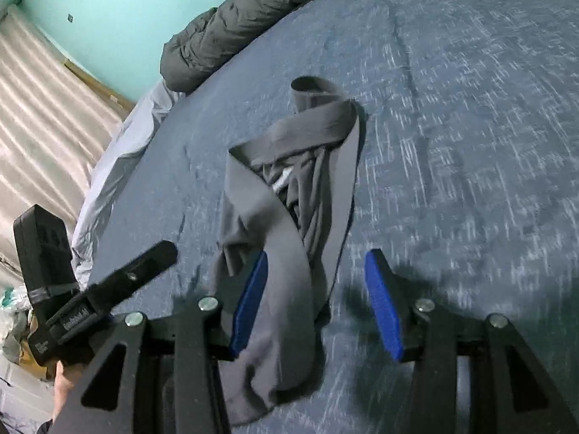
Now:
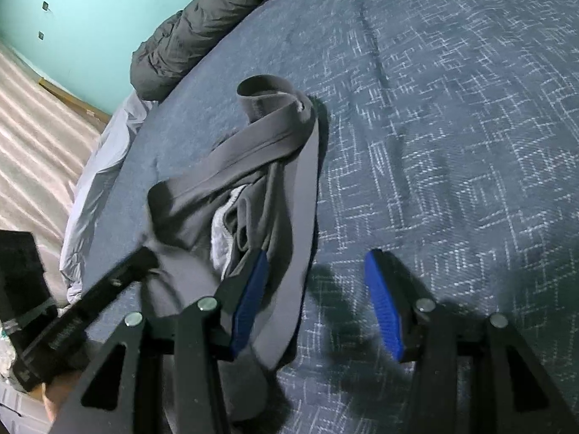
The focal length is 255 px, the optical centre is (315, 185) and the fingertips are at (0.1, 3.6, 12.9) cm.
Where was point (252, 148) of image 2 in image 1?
[305, 131]
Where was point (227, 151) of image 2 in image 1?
[283, 129]
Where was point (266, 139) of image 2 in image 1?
[318, 125]
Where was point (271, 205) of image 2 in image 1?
[318, 183]
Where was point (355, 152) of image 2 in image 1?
[389, 146]
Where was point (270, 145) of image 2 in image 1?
[321, 130]
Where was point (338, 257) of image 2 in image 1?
[371, 228]
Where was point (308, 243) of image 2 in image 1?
[345, 218]
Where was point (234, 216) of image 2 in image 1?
[284, 192]
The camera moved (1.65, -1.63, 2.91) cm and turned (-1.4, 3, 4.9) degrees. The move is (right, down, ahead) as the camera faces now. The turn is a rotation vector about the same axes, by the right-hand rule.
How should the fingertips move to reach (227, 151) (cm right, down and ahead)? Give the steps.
In image 1: (283, 129)
Lens distortion: too large to triangulate
Estimated depth: about 16.8 cm
Right of the camera: about -6.1 cm
Down from the camera: about -2.4 cm
From the fingertips = (right, down, depth) - fingertips = (-6.1, -2.4, 16.8) - (0.1, 3.6, 12.9) = (-6.2, -6.0, 3.9) cm
Is that point where the fingertips would close? no
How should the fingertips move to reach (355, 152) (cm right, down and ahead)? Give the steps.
In image 1: (389, 146)
Lens distortion: too large to triangulate
Estimated depth: about 14.4 cm
Right of the camera = (x - centre x) * depth / focal length = (355 - 315) * 14.4 / 255 = 2.3 cm
Down from the camera = (y - centre y) * depth / focal length = (152 - 185) * 14.4 / 255 = -1.9 cm
From the fingertips = (right, down, depth) - fingertips = (2.3, -1.9, 14.4) - (0.1, 3.6, 12.9) = (2.2, -5.5, 1.5) cm
Is that point where the fingertips would close? no
